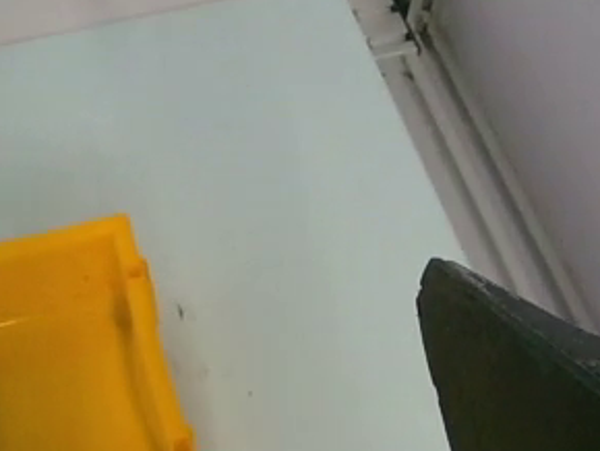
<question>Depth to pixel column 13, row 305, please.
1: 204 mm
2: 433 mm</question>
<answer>2</answer>
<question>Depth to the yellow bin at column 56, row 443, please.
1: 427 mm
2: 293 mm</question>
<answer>1</answer>
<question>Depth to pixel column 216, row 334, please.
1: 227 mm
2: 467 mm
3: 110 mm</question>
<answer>2</answer>
